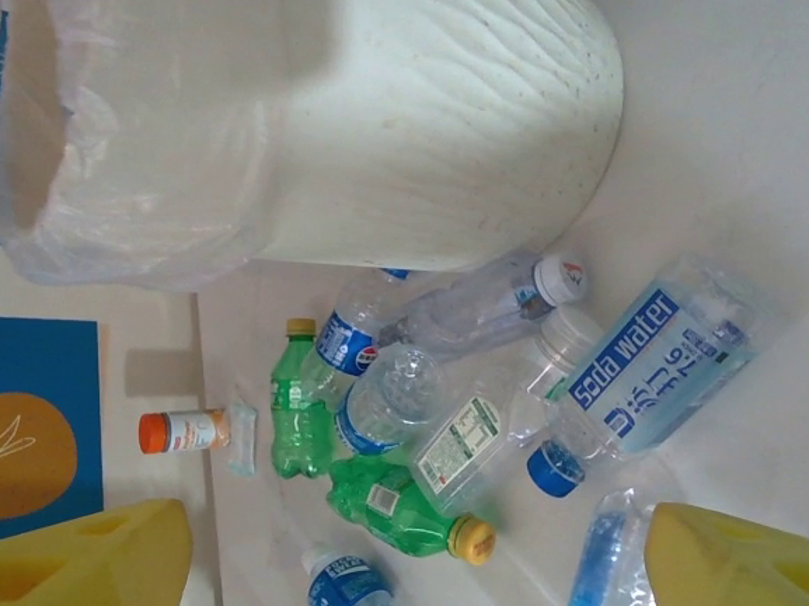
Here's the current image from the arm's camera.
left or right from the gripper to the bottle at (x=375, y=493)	left
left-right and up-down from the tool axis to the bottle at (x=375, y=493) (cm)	left by 3.2 / down by 23.4
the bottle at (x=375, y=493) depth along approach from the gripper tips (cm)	25.8
